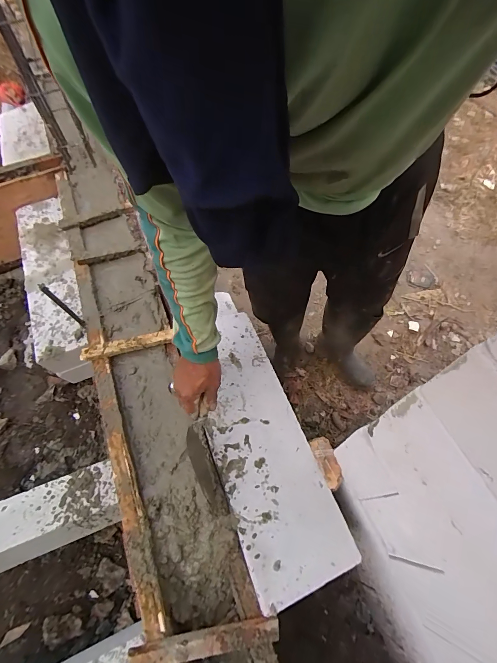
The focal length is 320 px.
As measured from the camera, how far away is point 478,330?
1.246m

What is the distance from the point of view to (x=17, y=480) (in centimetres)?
84.5

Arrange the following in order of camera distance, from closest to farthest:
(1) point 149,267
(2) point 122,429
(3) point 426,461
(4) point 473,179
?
(3) point 426,461
(2) point 122,429
(1) point 149,267
(4) point 473,179

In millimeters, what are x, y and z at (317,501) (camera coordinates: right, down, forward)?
(136, 335, 623)

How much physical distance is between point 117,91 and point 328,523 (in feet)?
2.290

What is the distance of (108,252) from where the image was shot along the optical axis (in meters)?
0.854

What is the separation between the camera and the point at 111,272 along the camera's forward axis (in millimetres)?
854

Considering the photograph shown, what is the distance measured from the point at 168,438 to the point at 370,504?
407mm

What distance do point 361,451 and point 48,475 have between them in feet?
2.723

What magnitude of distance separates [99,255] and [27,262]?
0.298 meters

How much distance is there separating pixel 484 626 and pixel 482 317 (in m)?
1.190

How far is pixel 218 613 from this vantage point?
0.560 meters

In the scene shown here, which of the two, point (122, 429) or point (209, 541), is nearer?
point (209, 541)

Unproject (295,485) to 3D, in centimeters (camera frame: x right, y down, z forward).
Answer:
(9.5, 30.7, 63.2)

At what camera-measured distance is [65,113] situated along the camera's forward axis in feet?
3.490

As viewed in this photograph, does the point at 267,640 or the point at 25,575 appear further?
the point at 25,575

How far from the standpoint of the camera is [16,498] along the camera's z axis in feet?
2.175

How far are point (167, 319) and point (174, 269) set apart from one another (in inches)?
14.21

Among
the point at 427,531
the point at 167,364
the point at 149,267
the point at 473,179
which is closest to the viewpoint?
the point at 427,531

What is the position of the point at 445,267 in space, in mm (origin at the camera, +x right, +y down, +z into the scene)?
(863, -283, 1375)

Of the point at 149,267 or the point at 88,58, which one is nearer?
the point at 88,58

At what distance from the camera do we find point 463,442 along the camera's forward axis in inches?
11.65

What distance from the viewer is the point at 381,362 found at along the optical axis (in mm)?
1189
